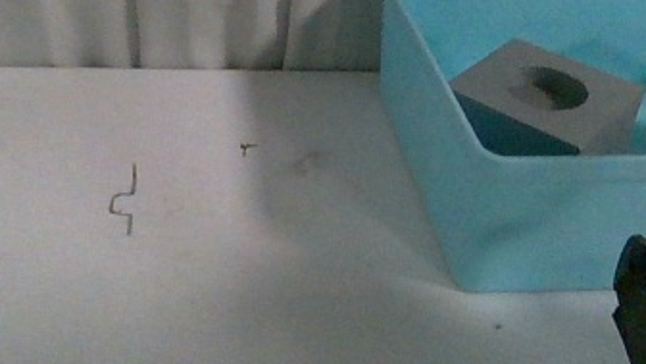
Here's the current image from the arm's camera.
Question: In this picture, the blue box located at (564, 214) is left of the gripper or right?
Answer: Right

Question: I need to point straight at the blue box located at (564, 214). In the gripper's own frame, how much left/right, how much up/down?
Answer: 172 millimeters to the right, then 190 millimeters down

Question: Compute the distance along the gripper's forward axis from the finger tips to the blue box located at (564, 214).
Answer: 234 millimeters

